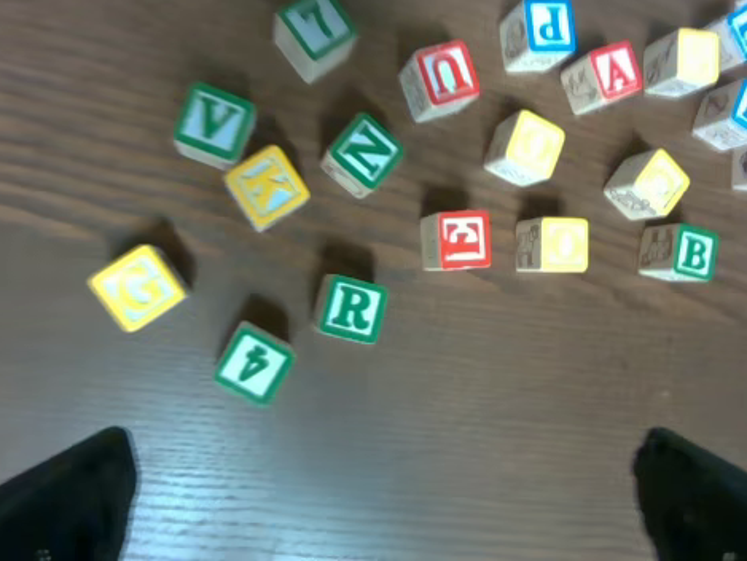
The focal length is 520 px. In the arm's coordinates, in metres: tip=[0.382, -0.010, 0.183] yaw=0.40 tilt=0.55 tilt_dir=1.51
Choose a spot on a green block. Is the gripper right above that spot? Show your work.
Green block: at (258, 356)
Where the gripper would land: (290, 354)
Gap right in the image ≈ -0.015 m
Gap up in the image ≈ 0.000 m
Image right, in the arm's axes = (cos(yaw), sin(yaw)) = (cos(0.40), sin(0.40)) = (0.921, 0.389)
Image up, in the arm's axes = (-sin(yaw), cos(yaw)) = (-0.389, 0.921)
Move = gap right * image right + gap up * image up = -0.015 * (0.921, 0.389) + 0.000 * (-0.389, 0.921) = (-0.014, -0.006) m
New position = tip + move = (0.382, -0.010) + (-0.014, -0.006) = (0.368, -0.016) m
Distance to move = sqrt((-0.014)^2 + (-0.006)^2) = 0.015 m
Lined up (within 0.02 m)? 0.015 < 0.02, so yes
